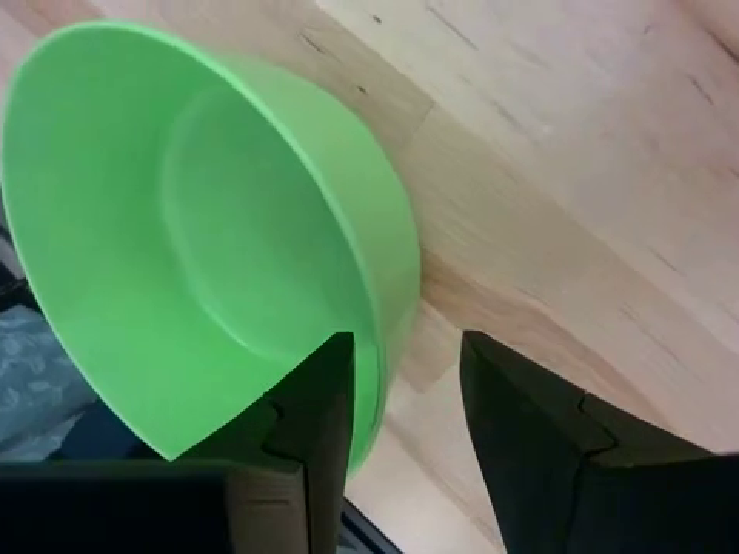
Would the hand remain short of the bright green round plastic bowl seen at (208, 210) following a 5 in forward move along its axis?
Answer:
no
Which way is the bright green round plastic bowl from the fingertips, left or right, and how far? [inches]
Answer:
left by 2.4 in
I want to point straight at the bright green round plastic bowl. In my camera view, up or down?
Answer:
up
